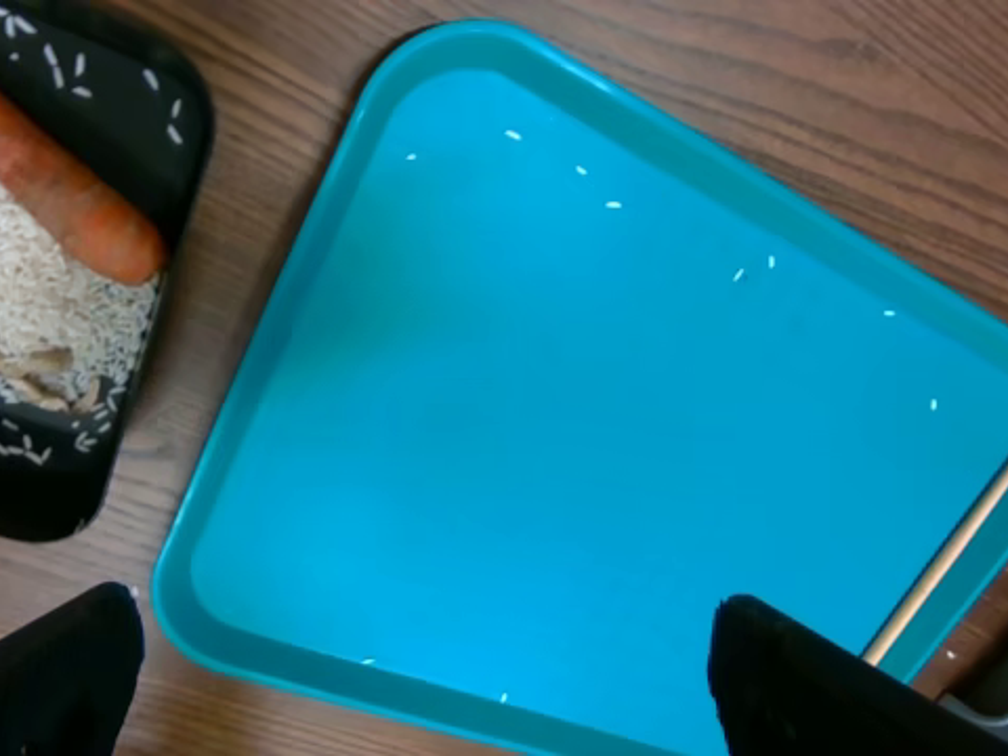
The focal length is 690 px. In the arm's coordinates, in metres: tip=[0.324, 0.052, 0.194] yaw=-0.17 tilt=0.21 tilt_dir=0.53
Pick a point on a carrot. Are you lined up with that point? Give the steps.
Carrot: pixel (106, 234)
Going straight down, the gripper lands at: (347, 309)
Offset right in the image ~ -0.082 m
Offset up in the image ~ 0.035 m
Image right, in the arm's axes = (cos(yaw), sin(yaw)) = (cos(-0.17), sin(-0.17)) = (0.986, -0.169)
Image up, in the arm's axes = (-sin(yaw), cos(yaw)) = (0.169, 0.986)
Move = offset right * image right + offset up * image up = -0.082 * (0.986, -0.169) + 0.035 * (0.169, 0.986) = (-0.075, 0.048) m
Target = tip + move = (0.324, 0.052) + (-0.075, 0.048) = (0.249, 0.100) m
Length of the move = sqrt((-0.075)**2 + 0.048**2) = 0.089 m
Lined up (within 0.02 m)? 0.089 >= 0.02, so no
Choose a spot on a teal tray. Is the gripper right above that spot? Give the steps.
Teal tray: pixel (616, 402)
Going straight down, the gripper lands at: (347, 309)
Offset right in the image ~ 0.124 m
Offset up in the image ~ -0.046 m
Image right, in the arm's axes = (cos(yaw), sin(yaw)) = (cos(-0.17), sin(-0.17)) = (0.986, -0.169)
Image up, in the arm's axes = (-sin(yaw), cos(yaw)) = (0.169, 0.986)
Move = offset right * image right + offset up * image up = 0.124 * (0.986, -0.169) + (-0.046) * (0.169, 0.986) = (0.114, -0.066) m
Target = tip + move = (0.324, 0.052) + (0.114, -0.066) = (0.438, -0.014) m
Length of the move = sqrt(0.114**2 + (-0.066)**2) = 0.132 m
Lined up (within 0.02 m)? 0.132 >= 0.02, so no
